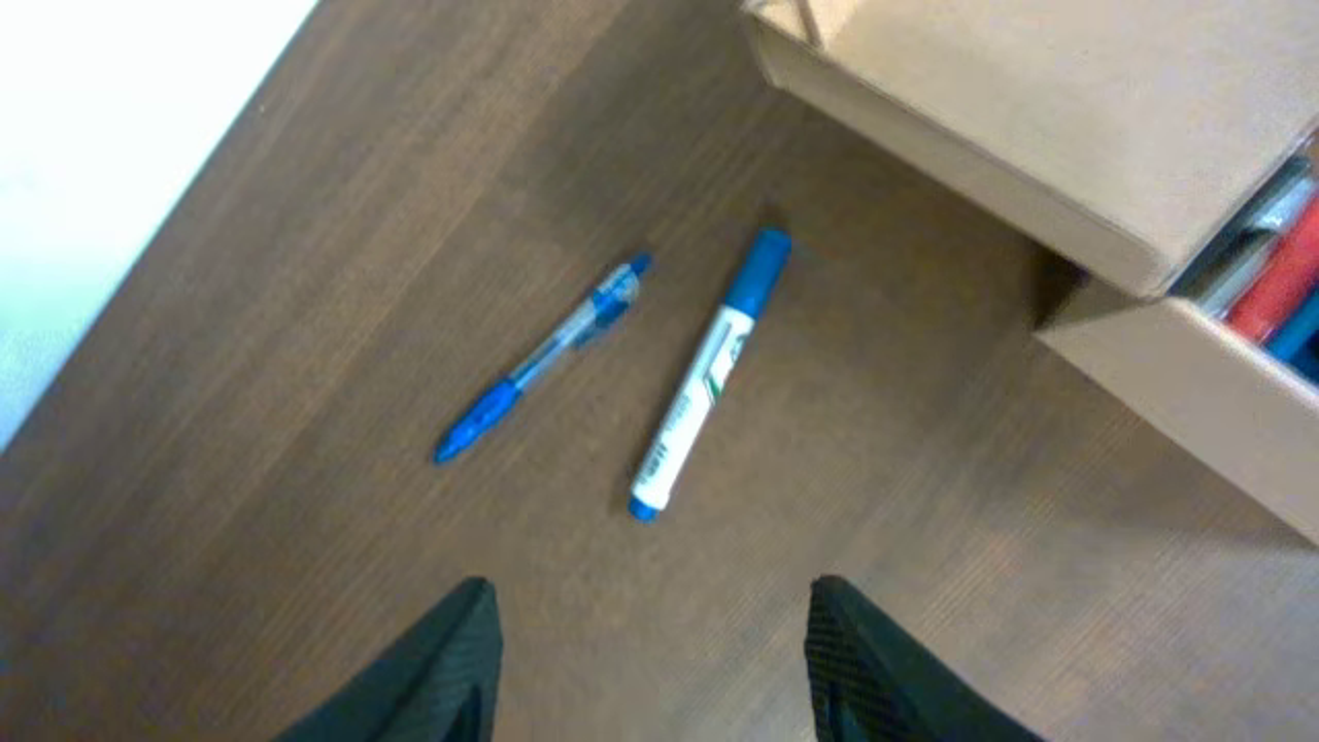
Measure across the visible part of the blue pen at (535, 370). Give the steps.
True span ≈ 14.2 cm
Edge pixels: (441, 462), (650, 260)
Span in pixels = √((650 − 441)² + (462 − 260)²) = 291 px
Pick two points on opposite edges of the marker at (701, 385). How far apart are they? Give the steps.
True span ≈ 14.0 cm
Edge pixels: (636, 518), (777, 232)
Span in pixels = √((777 − 636)² + (518 − 232)²) = 319 px
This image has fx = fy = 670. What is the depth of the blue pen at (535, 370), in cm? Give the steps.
Distance = focal length × true span / span in pixels = 670 × 14.2 / 291 = 32.7 cm
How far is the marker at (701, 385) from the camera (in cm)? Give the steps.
Distance = focal length × true span / span in pixels = 670 × 14.0 / 319 = 29.4 cm
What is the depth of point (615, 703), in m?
0.312
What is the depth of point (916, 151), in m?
0.206
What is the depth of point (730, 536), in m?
0.303
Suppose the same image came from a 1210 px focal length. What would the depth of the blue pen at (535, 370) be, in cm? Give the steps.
Distance = focal length × true span / span in pixels = 1210 × 14.2 / 291 = 59.0 cm
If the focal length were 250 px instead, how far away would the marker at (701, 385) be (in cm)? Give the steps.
Distance = focal length × true span / span in pixels = 250 × 14.0 / 319 = 11.0 cm
